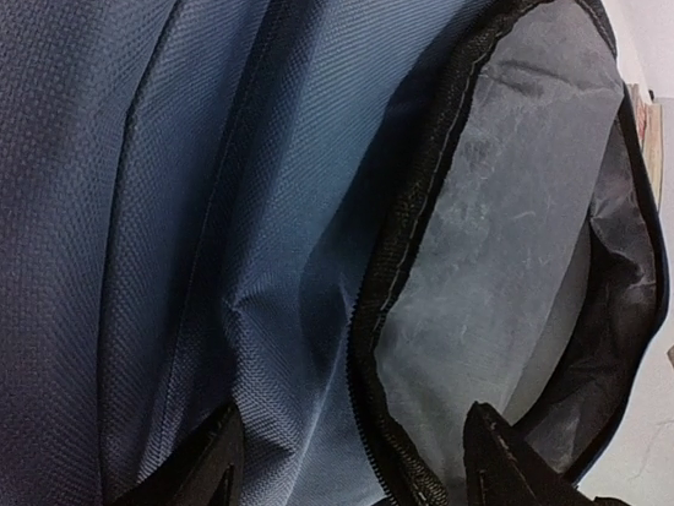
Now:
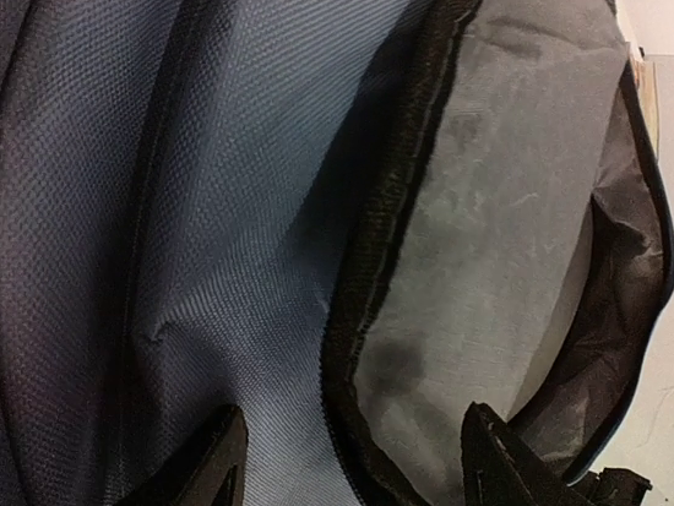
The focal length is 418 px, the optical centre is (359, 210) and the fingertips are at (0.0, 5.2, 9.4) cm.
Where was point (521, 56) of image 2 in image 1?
[525, 94]
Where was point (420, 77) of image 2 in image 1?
[443, 108]
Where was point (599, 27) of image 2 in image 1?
[598, 69]
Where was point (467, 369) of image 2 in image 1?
[467, 360]
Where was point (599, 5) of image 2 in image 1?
[600, 49]
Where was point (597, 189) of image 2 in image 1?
[595, 219]
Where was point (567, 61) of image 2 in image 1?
[566, 99]
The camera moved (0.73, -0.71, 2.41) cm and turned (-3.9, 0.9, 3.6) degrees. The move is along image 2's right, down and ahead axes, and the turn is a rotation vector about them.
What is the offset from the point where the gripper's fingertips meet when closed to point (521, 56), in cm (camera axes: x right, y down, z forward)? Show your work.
In image 1: (525, 94)
Lens distortion: too large to triangulate
Estimated depth: about 11.0 cm
Right of the camera: about 4.7 cm
Down from the camera: about -4.5 cm
From the fingertips = (right, down, depth) - fingertips = (4.7, -4.5, 11.0) - (0.0, 5.2, 9.4) = (4.7, -9.7, 1.6) cm
Would closing now pinch that exact spot? no
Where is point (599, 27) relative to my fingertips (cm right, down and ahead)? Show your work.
In image 1: (598, 69)
Lens distortion: too large to triangulate
Estimated depth: about 14.1 cm
Right of the camera: about 9.9 cm
Down from the camera: about -7.5 cm
From the fingertips = (right, down, depth) - fingertips = (9.9, -7.5, 14.1) - (0.0, 5.2, 9.4) = (9.9, -12.7, 4.7) cm
Would closing now pinch that exact spot? no
